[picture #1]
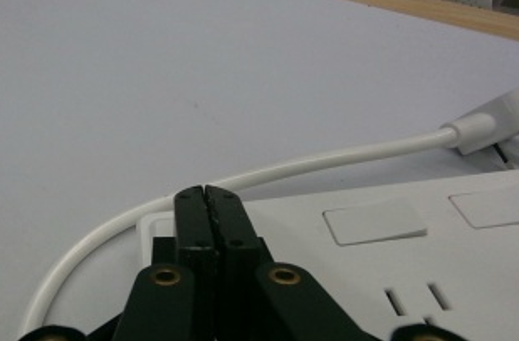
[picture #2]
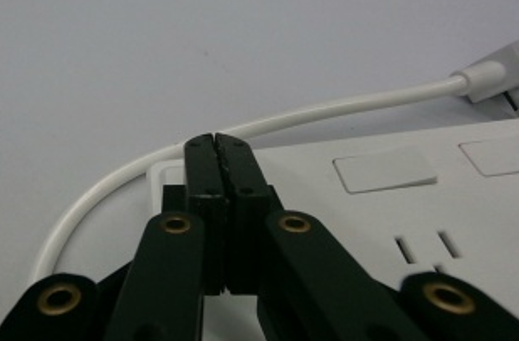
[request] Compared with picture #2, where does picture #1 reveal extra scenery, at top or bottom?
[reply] top
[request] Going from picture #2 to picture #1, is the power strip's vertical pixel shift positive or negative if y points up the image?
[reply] negative
